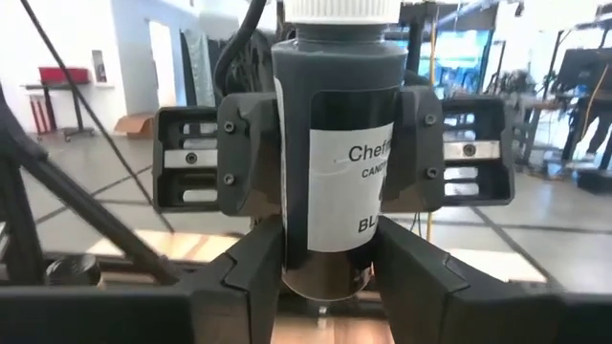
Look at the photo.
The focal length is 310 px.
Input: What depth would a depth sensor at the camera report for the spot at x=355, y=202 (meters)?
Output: 0.08 m
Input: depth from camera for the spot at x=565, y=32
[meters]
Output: 3.74 m
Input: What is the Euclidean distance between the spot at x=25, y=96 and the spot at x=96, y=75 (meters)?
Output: 0.99 m
